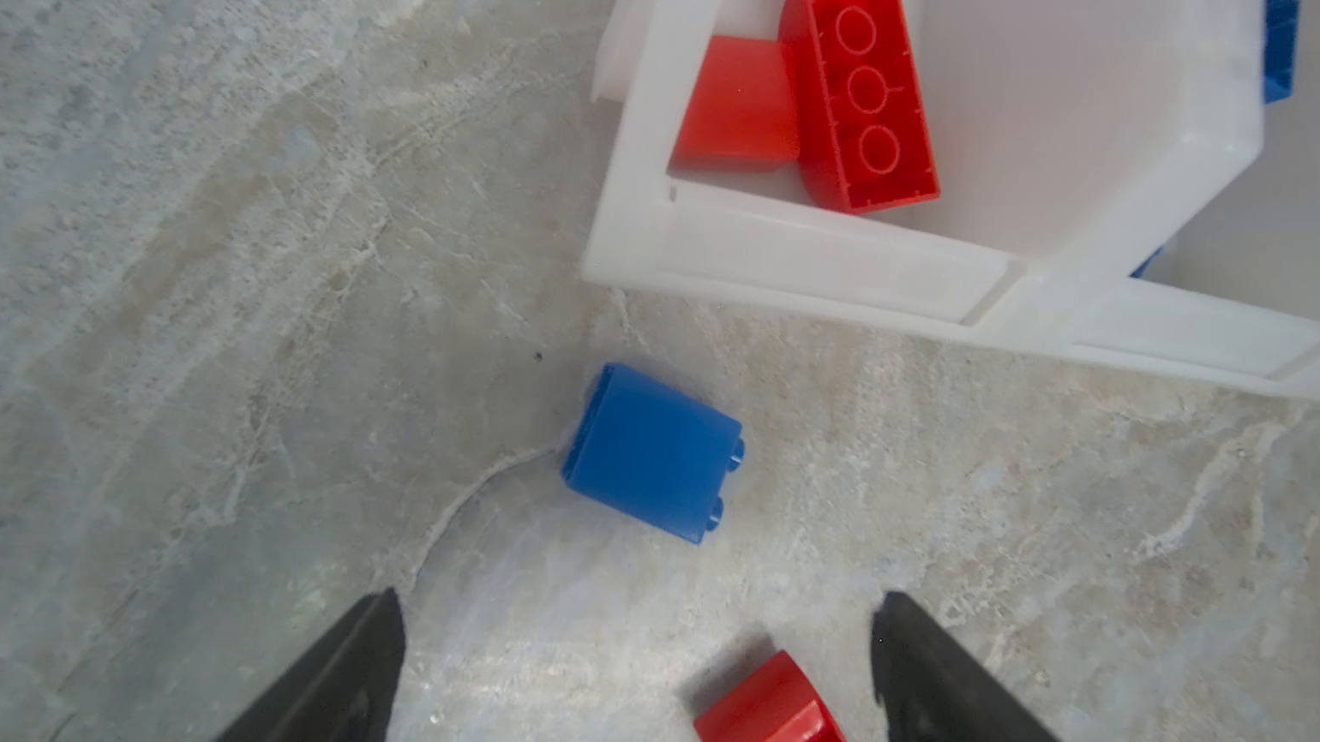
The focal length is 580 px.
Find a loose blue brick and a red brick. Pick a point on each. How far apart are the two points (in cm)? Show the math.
Loose blue brick: pixel (650, 453), depth ≈ 14.5 cm
Red brick: pixel (776, 733), depth ≈ 14.5 cm
Offset in the image plane ≈ 7.3 cm
Depth offset = 14.5 − 14.5 = 0.0 cm
Straight-line distance = √(offset in the image plane² + depth offset²) = √(7.3² + 0.0²) = 7.3 cm
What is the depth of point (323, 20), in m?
0.148
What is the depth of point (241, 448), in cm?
13.6
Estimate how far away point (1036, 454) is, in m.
0.194
